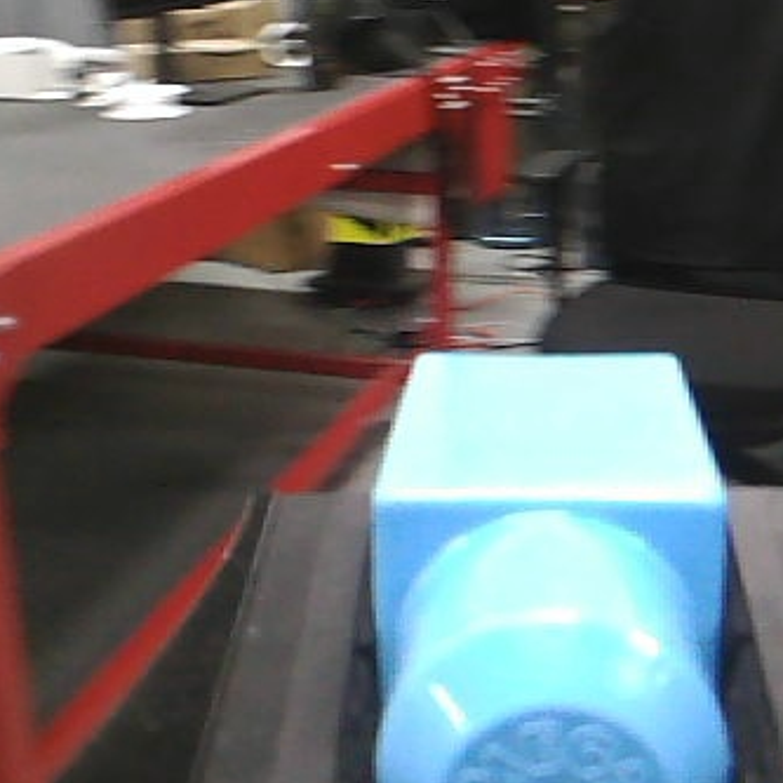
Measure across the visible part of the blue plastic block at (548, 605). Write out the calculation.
Real span: about 2.9 cm
Edge pixels: (375, 607), (725, 604)
Apparent span = sqrt((725 - 375)^2 + (607 - 604)^2) = 350 px
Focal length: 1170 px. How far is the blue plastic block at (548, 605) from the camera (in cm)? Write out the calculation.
Depth = focal length * real span / apparent span = 1170 * 2.9 / 350 = 9.7 cm
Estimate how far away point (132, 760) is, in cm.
7.8
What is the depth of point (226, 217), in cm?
147.3
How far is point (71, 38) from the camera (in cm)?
232.0
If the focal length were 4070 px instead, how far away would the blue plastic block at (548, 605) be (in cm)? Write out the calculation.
Depth = focal length * real span / apparent span = 4070 * 2.9 / 350 = 33.7 cm
